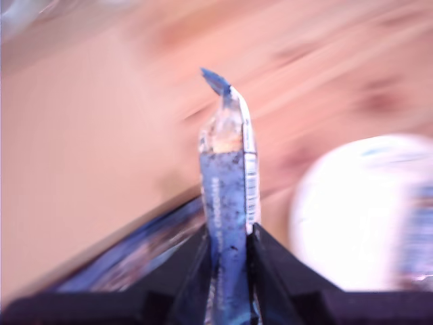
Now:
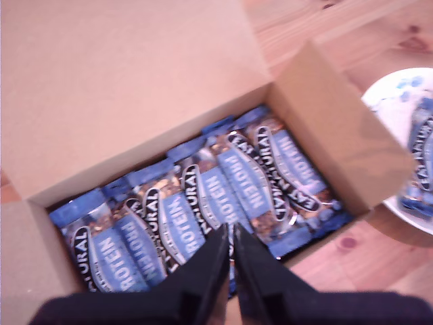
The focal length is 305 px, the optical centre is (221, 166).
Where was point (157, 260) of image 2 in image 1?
out of view
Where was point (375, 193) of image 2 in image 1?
hidden
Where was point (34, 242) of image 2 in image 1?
out of view
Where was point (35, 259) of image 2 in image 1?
out of view
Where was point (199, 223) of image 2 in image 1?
hidden
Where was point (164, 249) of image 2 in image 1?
out of view
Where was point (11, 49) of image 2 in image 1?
out of view
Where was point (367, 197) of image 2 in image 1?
hidden
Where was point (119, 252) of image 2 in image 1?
out of view
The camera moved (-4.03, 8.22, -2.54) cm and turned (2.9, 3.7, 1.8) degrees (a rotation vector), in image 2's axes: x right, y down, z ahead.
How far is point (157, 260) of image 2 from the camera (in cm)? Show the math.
In image 1: out of view, so can't triangulate
Depth ≈ 26.6 cm
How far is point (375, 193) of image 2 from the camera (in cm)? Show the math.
In image 1: hidden, so can't triangulate
Depth ≈ 23.9 cm
